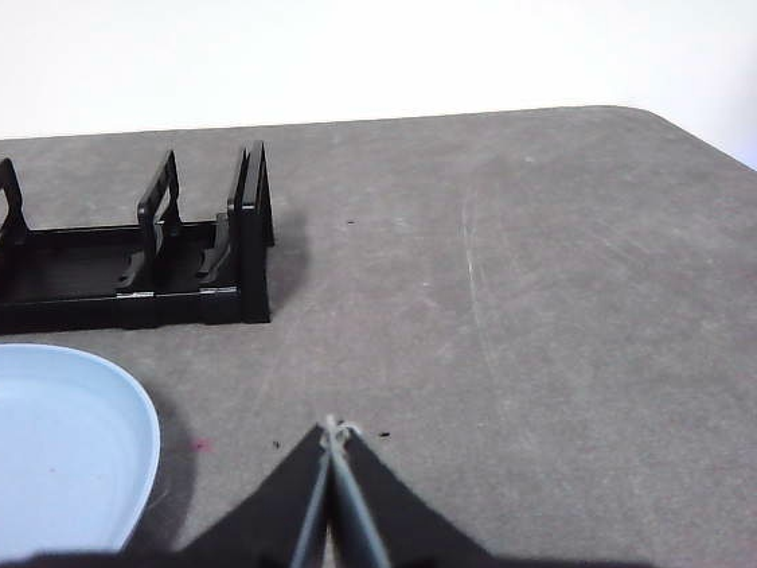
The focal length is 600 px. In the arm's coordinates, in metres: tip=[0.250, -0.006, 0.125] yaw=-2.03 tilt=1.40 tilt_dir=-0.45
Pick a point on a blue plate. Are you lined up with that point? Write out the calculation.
Blue plate: pixel (11, 451)
Going straight down, the gripper lands: below the picture
Error right in the picture ≈ -0.156 m
Error up in the picture ≈ 0.116 m
Picture right, in the arm's axes = (cos(yaw), sin(yaw)) = (cos(-2.03), sin(-2.03)) = (-0.443, -0.896)
Picture up, in the arm's axes = (-sin(yaw), cos(yaw)) = (0.896, -0.443)
Move = error right × picture right + error up × picture up = -0.156 × (-0.443, -0.896) + 0.116 × (0.896, -0.443) = (0.173, 0.088) m
Target = tip + move = (0.250, -0.006) + (0.173, 0.088) = (0.423, 0.082) m
Length of the move = √(0.173² + 0.088²) = 0.194 m
Lined up (within 0.02 m)? 0.194 ≥ 0.02, so no
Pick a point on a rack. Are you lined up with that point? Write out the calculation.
Rack: pixel (86, 263)
Going straight down, the gripper lands: below the picture
Error right in the picture ≈ -0.179 m
Error up in the picture ≈ 0.290 m
Picture right, in the arm's axes = (cos(yaw), sin(yaw)) = (cos(-2.03), sin(-2.03)) = (-0.443, -0.896)
Picture up, in the arm's axes = (-sin(yaw), cos(yaw)) = (0.896, -0.443)
Move = error right × picture right + error up × picture up = -0.179 × (-0.443, -0.896) + 0.290 × (0.896, -0.443) = (0.339, 0.032) m
Target = tip + move = (0.250, -0.006) + (0.339, 0.032) = (0.589, 0.026) m
Length of the move = √(0.339² + 0.032²) = 0.341 m
Lined up (within 0.02 m)? 0.341 ≥ 0.02, so no
